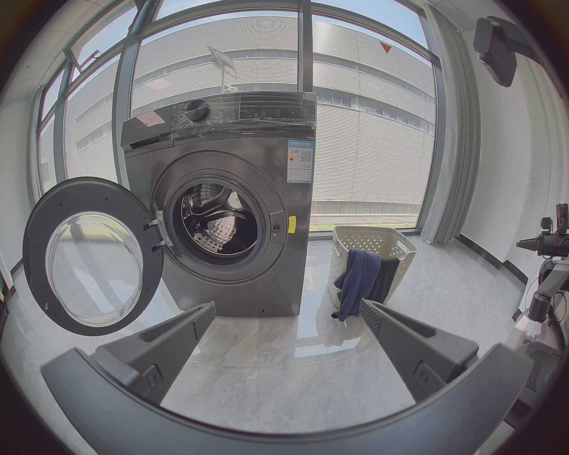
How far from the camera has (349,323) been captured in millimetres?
617

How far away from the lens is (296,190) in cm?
40.7

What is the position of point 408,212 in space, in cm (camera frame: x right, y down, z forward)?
(138.8, -16.2, 141.6)

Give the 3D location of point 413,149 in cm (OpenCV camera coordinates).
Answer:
(125.3, -74.8, 110.6)

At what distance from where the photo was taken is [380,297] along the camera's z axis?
577 mm

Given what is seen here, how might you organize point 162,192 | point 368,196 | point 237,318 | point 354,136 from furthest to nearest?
point 368,196, point 354,136, point 237,318, point 162,192

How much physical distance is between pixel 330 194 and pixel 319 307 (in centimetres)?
89.4

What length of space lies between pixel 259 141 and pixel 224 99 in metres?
0.14

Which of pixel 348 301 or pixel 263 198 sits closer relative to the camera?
pixel 263 198

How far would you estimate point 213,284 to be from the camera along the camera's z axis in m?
0.54

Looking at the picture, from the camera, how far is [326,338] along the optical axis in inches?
21.93

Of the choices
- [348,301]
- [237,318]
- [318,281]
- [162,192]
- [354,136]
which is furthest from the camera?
[354,136]

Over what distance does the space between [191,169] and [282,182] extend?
0.26 m

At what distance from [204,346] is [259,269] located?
16.96 inches

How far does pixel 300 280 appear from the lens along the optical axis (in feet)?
1.80

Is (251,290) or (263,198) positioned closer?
(263,198)

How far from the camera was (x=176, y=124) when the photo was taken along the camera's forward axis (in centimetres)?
30.1

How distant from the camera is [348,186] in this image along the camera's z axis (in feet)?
4.02

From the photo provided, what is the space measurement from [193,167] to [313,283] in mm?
817

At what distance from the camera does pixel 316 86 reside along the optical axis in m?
0.85

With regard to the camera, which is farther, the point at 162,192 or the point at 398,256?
the point at 398,256

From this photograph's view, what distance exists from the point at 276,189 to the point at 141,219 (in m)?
0.41

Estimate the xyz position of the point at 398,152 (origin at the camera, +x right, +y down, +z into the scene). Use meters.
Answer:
(1.039, -0.681, 1.114)
